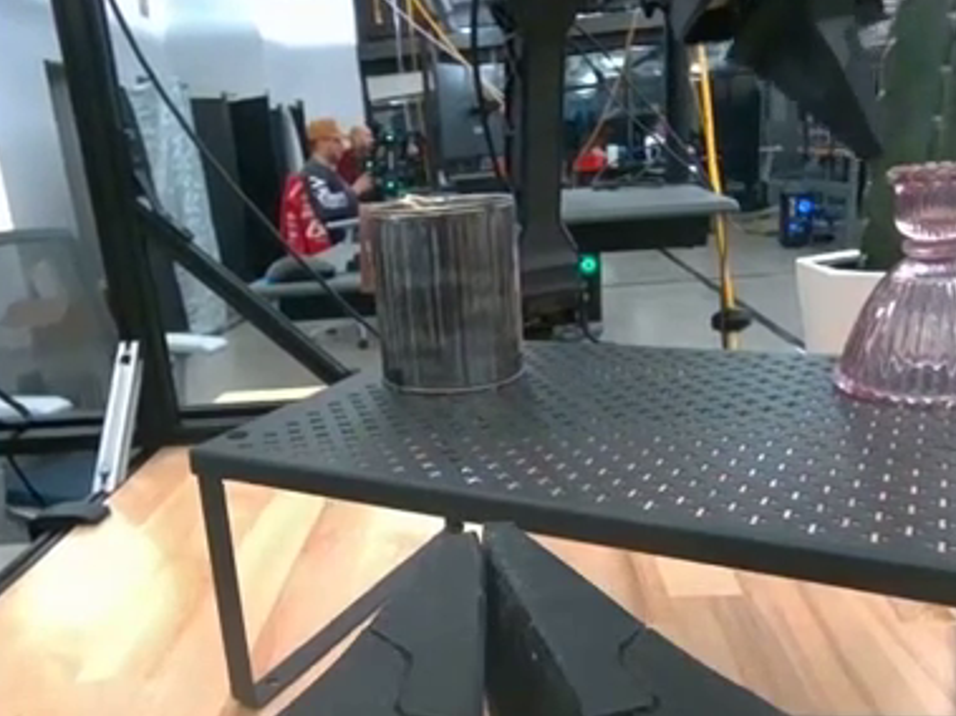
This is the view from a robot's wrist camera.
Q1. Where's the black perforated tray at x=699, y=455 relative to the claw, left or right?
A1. right

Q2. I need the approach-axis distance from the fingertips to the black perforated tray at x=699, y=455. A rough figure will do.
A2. 7 in

